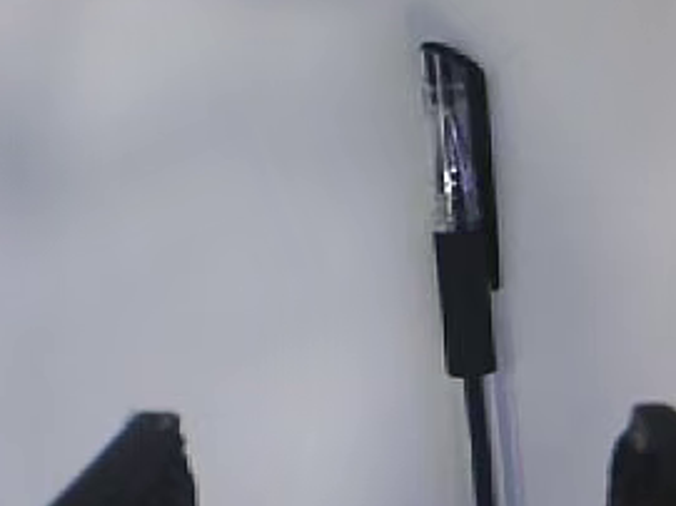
sensor-to-spot at (303,397) distance (metres): 0.26
the spot at (76,230) depth (from camera) (metres): 0.26
the spot at (507,128) z-depth (metres): 0.25
measured depth of the spot at (28,18) (metres): 0.26
depth reading for the spot at (545,115) (metres): 0.25
the spot at (560,243) observed depth (metres): 0.26
the spot at (303,397) to the spot at (76,230) straight line (metres): 0.06
